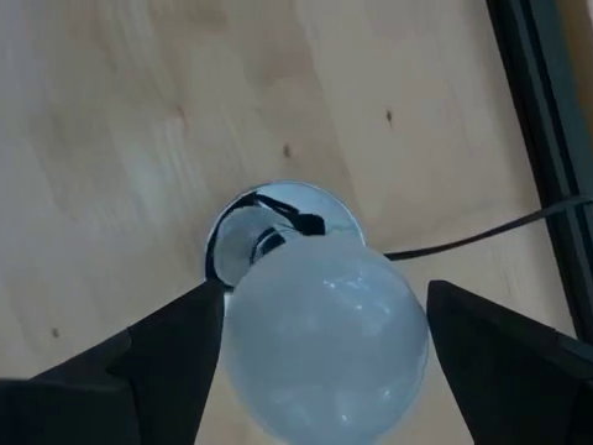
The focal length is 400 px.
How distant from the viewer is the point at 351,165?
0.819 ft

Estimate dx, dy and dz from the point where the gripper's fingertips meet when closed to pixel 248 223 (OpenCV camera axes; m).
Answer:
(-0.036, -0.018, 0.130)

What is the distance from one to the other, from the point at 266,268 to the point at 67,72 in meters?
0.186

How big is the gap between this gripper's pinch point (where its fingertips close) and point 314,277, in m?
0.007

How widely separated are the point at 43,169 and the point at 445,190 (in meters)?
0.241

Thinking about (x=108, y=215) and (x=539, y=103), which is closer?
(x=108, y=215)

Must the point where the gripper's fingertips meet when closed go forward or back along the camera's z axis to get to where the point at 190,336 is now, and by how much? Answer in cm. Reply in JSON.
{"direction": "back", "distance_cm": 3.0}

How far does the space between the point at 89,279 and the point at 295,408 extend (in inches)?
6.86

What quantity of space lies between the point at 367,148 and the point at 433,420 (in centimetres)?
18.7

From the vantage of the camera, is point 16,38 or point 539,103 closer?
point 16,38

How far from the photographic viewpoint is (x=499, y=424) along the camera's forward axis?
0.248ft

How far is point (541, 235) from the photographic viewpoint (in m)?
0.277

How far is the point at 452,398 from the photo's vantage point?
0.895 feet

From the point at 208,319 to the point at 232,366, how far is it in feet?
0.079

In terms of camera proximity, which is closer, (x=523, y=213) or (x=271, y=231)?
(x=271, y=231)

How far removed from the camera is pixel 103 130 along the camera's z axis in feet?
0.729

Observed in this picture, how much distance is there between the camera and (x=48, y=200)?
219 mm

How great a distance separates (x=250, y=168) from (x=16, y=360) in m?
0.173

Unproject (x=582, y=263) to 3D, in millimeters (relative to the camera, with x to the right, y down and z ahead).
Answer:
(194, 28, 275)

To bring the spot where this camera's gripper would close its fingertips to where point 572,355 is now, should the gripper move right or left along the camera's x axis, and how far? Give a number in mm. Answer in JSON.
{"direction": "right", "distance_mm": 37}

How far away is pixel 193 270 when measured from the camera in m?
0.236

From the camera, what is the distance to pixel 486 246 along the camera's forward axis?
0.886 feet

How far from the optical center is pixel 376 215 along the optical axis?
10.03 inches

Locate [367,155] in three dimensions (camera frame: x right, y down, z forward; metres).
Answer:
(0.044, -0.042, 0.251)

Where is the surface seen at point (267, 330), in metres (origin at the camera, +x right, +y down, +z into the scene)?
(-0.008, 0.028, 0.102)
